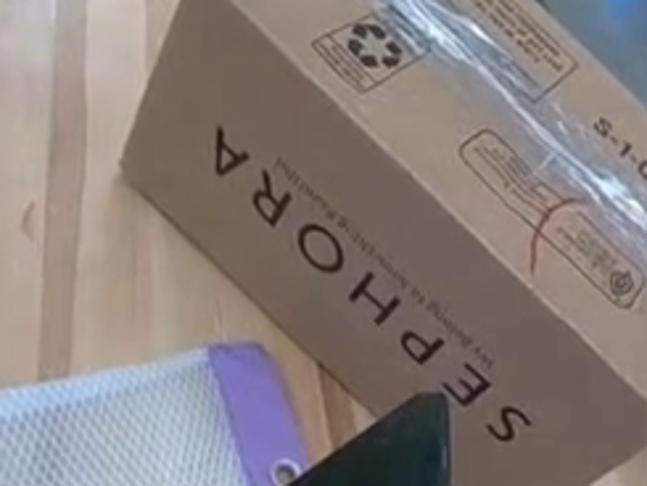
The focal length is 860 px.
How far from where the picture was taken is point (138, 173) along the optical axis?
41.9 cm

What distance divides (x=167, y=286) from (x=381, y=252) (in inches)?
4.22

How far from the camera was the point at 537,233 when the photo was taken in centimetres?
32.8

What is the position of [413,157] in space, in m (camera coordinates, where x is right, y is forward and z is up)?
(0.034, 0.326, 0.032)

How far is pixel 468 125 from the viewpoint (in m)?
0.348

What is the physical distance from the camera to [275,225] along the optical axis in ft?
1.237

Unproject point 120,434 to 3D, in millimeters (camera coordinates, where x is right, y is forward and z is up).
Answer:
(-75, 351, -74)

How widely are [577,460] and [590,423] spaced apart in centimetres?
2.3

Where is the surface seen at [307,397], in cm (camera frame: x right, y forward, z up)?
(-0.6, 39.5, -7.0)

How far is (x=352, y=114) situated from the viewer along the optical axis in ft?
1.071

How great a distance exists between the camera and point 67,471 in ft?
1.104

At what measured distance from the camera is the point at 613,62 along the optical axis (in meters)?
2.632

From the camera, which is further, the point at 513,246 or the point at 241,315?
the point at 241,315

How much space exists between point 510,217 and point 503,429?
92 mm

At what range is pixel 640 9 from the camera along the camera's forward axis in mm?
2928

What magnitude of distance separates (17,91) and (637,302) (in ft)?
0.974

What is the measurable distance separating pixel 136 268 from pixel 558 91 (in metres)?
0.206

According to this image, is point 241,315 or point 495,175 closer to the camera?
point 495,175

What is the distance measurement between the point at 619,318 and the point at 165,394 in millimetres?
185

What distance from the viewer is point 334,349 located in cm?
39.3

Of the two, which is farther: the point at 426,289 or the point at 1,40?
the point at 1,40
